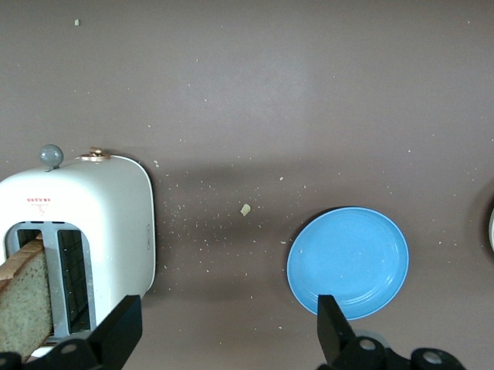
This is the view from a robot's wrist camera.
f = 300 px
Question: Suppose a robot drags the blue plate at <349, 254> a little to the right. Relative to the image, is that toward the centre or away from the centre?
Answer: away from the centre

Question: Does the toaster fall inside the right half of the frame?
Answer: no

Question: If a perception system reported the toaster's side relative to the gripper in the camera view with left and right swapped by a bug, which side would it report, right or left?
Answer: right

